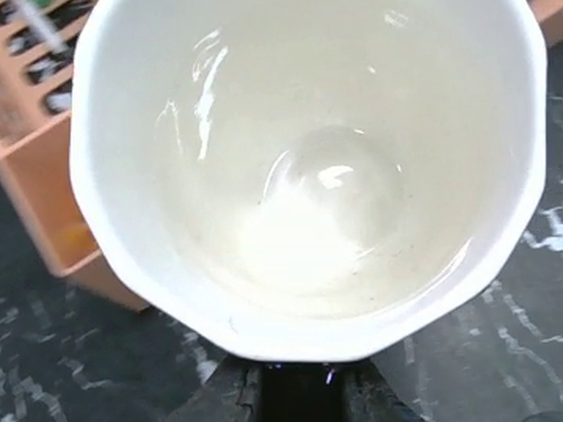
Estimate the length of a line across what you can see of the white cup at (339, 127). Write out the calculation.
True size ≈ 7.6 cm
Endpoints: (71, 127), (544, 127)
Size in the image = 544 - 71 = 473 px
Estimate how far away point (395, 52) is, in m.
0.129
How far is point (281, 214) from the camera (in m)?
0.141
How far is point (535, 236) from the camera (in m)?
0.345
